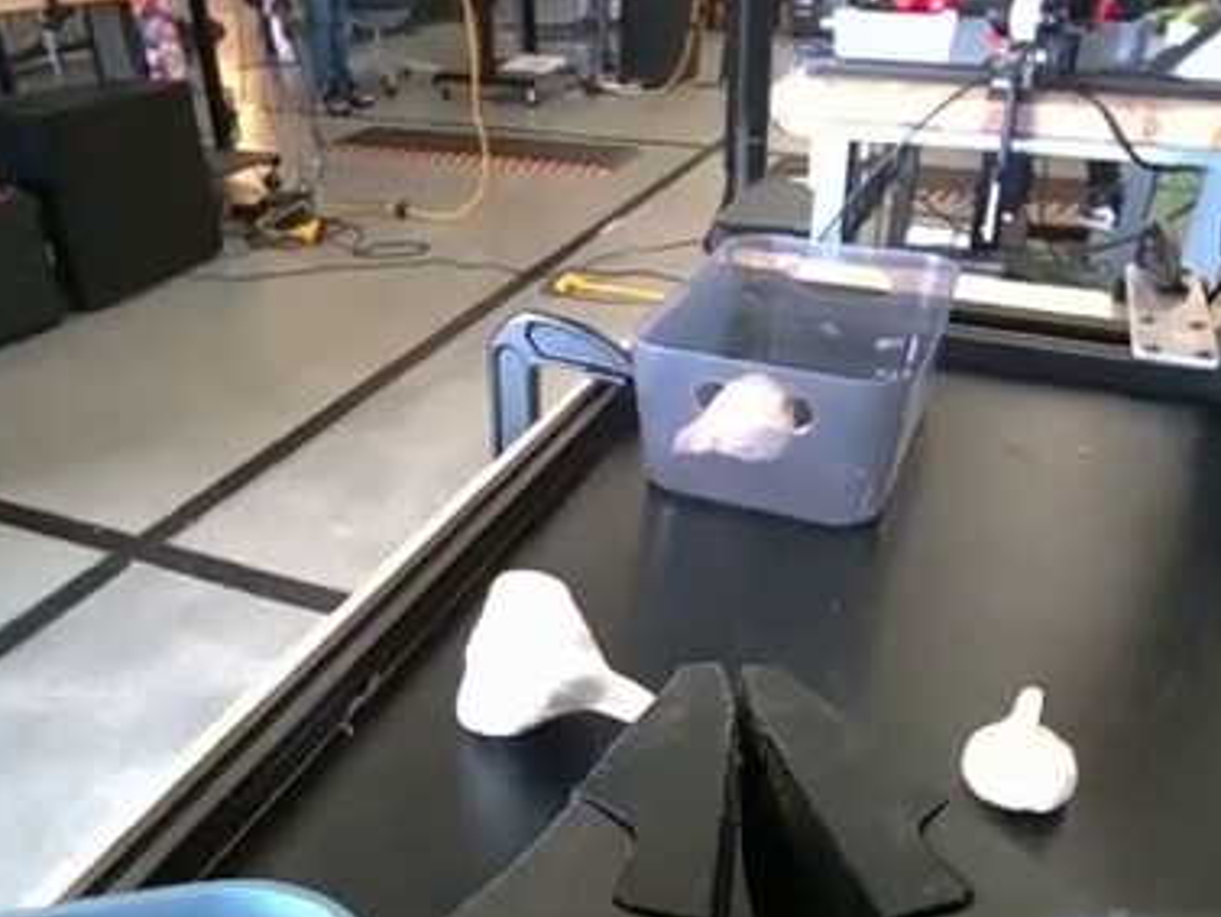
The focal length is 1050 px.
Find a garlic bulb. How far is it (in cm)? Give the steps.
Pixel: (1015, 753)
Edge pixels: (993, 726), (1065, 805)
Size in the image = √((1065 − 993)² + (805 − 726)²) = 107 px
Real size ≈ 3.4 cm
Depth = focal length × real size / size in the image = 1050 × 3.4 / 107 = 33.4 cm
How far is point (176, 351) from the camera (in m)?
2.911
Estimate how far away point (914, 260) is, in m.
0.620
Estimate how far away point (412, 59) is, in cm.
548.4
